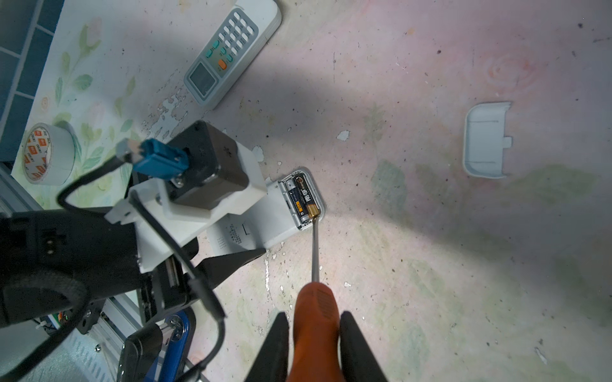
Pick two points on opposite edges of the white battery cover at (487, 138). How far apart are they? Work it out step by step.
True size: about 5.8 cm
Edges: (486, 177), (489, 103)
Size in the image = sqrt((489 - 486)^2 + (177 - 103)^2) = 74 px
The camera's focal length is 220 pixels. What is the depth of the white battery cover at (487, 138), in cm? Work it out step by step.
Distance from the camera = focal length * true size / size in the image = 220 * 5.8 / 74 = 17.2 cm
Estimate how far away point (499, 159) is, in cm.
17.6
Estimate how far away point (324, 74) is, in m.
0.226
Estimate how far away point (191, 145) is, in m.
0.104
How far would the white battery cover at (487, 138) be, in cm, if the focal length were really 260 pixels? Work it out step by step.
Distance from the camera = focal length * true size / size in the image = 260 * 5.8 / 74 = 20.4 cm
